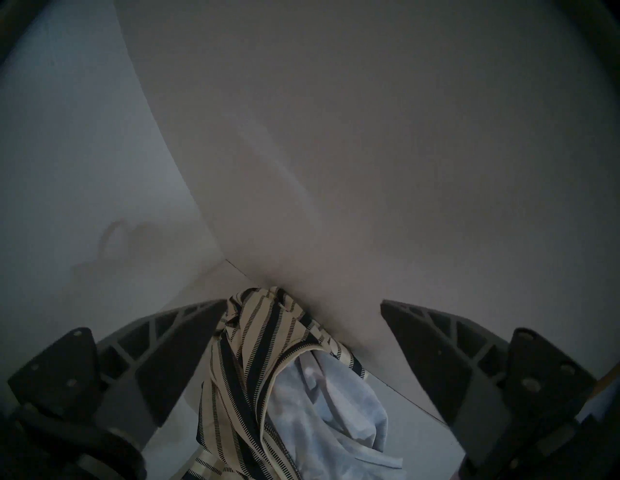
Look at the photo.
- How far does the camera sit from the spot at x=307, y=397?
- 0.218 meters, roughly.
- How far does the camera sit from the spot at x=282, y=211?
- 0.217 meters, roughly.
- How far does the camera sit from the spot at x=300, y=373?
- 0.239 meters, roughly.
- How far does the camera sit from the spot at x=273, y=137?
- 0.164 meters, roughly.
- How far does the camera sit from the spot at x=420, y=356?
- 0.078 meters, roughly.
